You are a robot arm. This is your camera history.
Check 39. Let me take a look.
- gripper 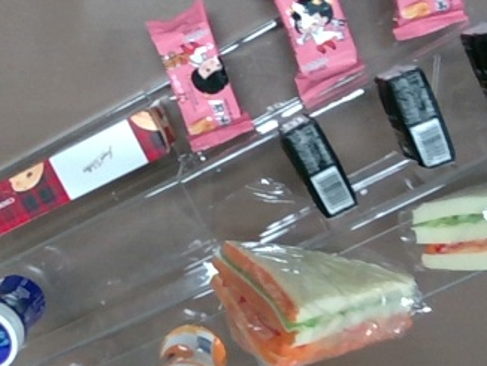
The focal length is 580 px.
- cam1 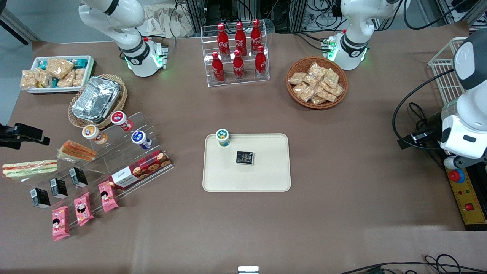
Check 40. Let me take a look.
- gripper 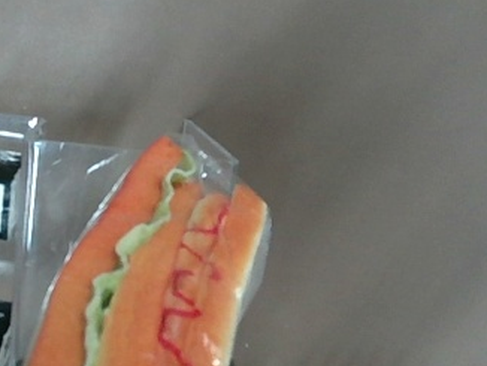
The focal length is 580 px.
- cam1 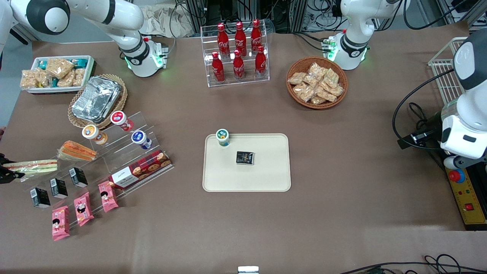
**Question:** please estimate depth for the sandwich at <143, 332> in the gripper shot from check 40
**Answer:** about 13.4 cm

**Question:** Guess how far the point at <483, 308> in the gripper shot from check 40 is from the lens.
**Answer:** about 42.0 cm

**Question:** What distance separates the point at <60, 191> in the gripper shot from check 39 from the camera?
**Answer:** about 46.3 cm

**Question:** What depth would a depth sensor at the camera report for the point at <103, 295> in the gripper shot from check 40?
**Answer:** about 14.5 cm

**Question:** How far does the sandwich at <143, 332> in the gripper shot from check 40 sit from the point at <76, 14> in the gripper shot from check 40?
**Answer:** about 25.0 cm

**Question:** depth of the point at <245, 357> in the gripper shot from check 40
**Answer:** about 39.7 cm

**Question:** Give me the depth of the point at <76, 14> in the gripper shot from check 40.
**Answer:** about 33.1 cm

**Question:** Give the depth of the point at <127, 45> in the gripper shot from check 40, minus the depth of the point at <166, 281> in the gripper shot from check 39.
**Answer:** -25.1 cm

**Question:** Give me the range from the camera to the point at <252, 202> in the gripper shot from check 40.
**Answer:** about 18.8 cm

